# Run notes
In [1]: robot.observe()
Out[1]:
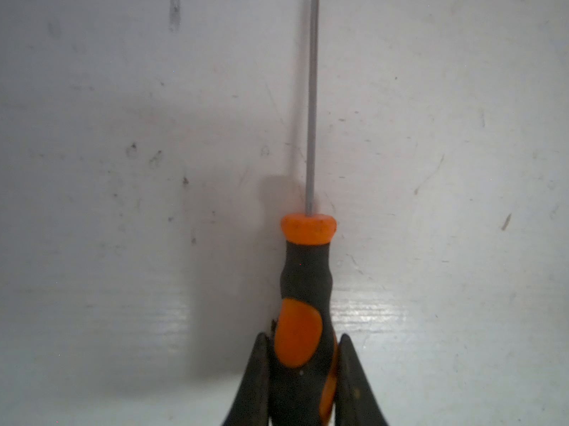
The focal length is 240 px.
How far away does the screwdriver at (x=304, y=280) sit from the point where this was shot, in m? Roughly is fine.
0.08

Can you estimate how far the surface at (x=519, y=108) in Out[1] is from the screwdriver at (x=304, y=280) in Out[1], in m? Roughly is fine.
0.12

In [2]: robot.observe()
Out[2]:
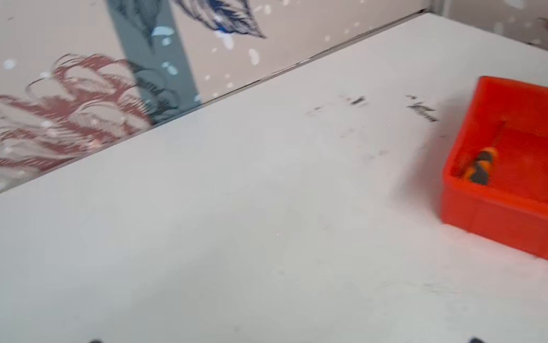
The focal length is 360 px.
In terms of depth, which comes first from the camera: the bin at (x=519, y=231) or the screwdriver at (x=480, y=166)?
bin

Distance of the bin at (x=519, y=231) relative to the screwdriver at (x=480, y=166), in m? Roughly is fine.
0.08

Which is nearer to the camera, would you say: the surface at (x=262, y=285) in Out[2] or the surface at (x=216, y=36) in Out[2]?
surface at (x=262, y=285) in Out[2]

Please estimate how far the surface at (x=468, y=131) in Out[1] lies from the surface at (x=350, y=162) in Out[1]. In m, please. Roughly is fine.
0.05

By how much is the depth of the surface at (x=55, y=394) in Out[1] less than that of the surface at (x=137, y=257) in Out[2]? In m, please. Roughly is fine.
0.27

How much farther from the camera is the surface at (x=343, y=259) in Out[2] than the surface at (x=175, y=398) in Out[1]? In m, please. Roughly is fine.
0.24

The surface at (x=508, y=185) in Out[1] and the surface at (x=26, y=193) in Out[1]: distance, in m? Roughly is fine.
0.18

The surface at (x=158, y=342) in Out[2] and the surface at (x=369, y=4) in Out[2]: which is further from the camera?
surface at (x=369, y=4) in Out[2]

